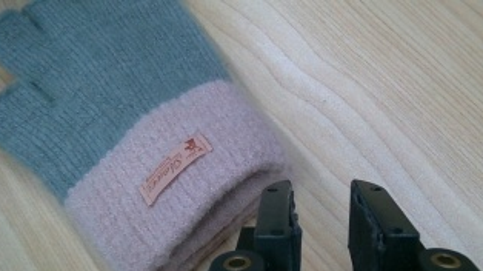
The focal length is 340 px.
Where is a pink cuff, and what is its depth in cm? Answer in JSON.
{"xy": [176, 200], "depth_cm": 12.1}
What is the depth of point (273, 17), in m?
0.19
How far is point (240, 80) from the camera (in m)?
0.18
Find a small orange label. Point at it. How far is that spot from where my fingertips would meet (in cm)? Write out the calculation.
Where the fingertips would meet: at (319, 204), depth ≈ 11.2 cm
Small orange label: at (174, 168), depth ≈ 12.4 cm
Forward = object depth - fingertip depth = 12.4 - 11.2 = 1.2 cm
Right of the fingertips ≈ -5.3 cm
Down from the fingertips ≈ -1.2 cm
Total distance = sqrt(forward^2 + right^2 + down^2) = sqrt(1.2^2 + (-5.3)^2 + (-1.2)^2) = 5.6 cm
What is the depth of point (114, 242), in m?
0.12
